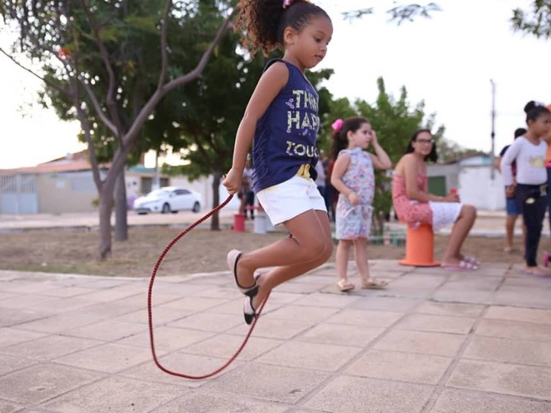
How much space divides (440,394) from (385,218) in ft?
35.4

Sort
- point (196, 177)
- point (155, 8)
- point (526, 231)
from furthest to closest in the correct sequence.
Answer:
point (196, 177) > point (155, 8) > point (526, 231)

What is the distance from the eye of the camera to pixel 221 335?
13.2 feet

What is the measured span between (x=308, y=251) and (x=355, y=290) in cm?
283

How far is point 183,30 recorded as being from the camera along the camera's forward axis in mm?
11317

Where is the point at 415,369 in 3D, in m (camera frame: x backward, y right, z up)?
(-3.20, 0.74, -0.86)

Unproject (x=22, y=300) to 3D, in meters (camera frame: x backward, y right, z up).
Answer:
(-5.25, -2.19, -0.81)

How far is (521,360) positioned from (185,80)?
256 inches

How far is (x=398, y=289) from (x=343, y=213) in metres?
0.88

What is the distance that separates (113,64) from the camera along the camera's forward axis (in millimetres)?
10730

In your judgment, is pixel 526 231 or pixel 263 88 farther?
pixel 526 231

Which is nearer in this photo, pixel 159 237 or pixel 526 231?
pixel 526 231

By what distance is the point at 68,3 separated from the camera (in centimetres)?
808

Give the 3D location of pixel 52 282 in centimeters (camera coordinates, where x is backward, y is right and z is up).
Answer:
(-625, -230, -78)

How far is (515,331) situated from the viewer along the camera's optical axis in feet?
13.2

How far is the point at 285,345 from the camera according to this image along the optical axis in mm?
3733

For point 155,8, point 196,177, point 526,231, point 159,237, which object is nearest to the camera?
point 526,231

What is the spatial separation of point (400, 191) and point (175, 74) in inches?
214

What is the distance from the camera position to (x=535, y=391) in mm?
2829

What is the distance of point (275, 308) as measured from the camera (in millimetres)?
4863

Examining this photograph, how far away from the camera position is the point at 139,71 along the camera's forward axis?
11038 mm

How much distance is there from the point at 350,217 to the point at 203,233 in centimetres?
855

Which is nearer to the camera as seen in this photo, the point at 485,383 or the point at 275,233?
the point at 485,383
